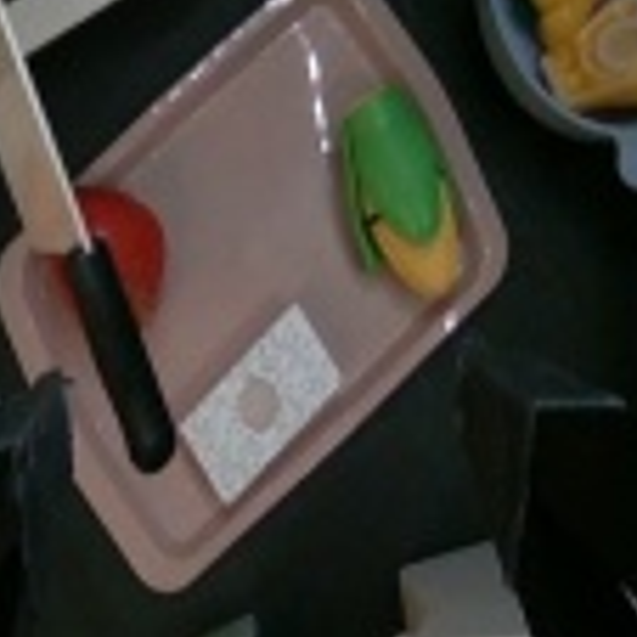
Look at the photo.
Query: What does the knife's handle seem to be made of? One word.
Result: Plastic
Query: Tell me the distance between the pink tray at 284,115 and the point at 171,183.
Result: 2.4 inches
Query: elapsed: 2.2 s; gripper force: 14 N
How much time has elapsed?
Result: The elapsed time is 2.2 s.
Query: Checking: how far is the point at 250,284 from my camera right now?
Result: 16.9 inches
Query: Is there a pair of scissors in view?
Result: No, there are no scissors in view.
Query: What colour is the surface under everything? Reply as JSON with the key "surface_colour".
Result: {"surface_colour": "black"}
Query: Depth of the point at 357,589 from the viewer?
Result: 17.1 inches
